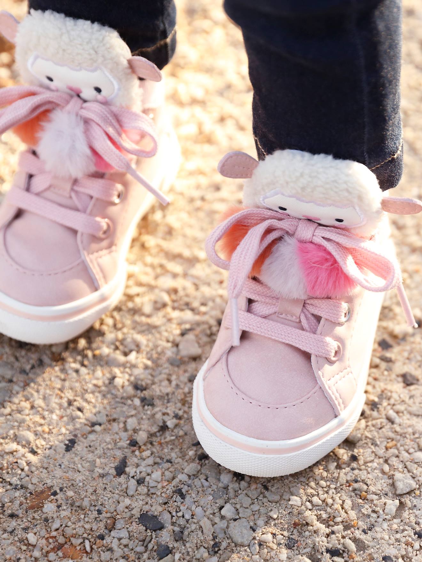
**I need to know if the pink fur pom pom seen at x=322, y=272 is closer than 0.82 m to the camera.**
Yes

**How far away from the viewer does the white fur pom pom seen at x=65, y=146 sit?**
Roughly 0.372 m

**Is the separation between the white rubber sole seen at x=269, y=451 and the camera under 0.43 m?**
Yes

**Checking: how far is the pink fur pom pom seen at x=322, y=272 from the white rubber sole seen at x=269, y=451?**
Roughly 0.077 m

